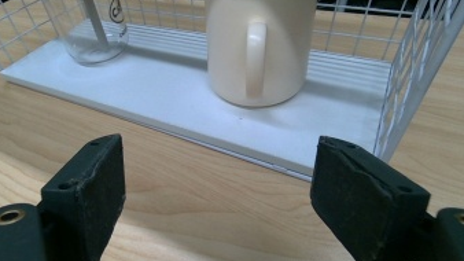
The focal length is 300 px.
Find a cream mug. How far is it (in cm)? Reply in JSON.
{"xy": [261, 39], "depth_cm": 18.5}
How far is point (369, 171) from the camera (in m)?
0.076
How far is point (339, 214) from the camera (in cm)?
8.7
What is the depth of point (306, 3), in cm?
20.0
